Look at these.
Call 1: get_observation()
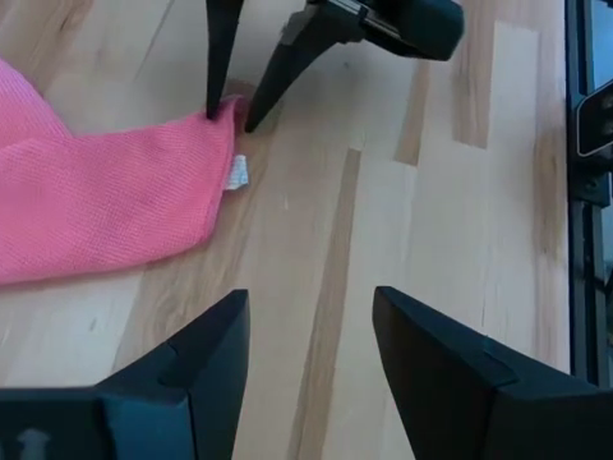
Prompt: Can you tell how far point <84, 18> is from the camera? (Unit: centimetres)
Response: Looks like 24.6 centimeters.

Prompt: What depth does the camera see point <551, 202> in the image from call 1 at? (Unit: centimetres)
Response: 26.6 centimeters.

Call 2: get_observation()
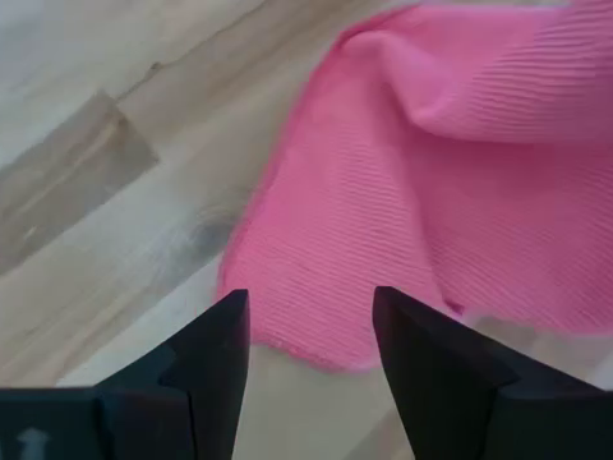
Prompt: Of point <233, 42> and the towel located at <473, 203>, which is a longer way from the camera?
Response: Point <233, 42>, it's more distant.

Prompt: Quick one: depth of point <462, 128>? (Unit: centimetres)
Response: Somewhere near 14.0 centimeters.

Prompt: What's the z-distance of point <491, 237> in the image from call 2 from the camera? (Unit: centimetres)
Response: Somewhere near 15.0 centimeters.

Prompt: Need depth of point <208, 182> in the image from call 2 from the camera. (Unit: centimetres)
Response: Approximately 16.3 centimeters.

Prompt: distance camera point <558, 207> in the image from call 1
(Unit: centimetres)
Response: It's roughly 26.6 centimeters from the lens.

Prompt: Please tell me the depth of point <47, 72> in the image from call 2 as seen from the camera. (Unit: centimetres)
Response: It's roughly 16.0 centimeters from the lens.

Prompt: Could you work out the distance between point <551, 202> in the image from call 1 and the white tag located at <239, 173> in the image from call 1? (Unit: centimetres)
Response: The distance is about 19.2 centimeters.

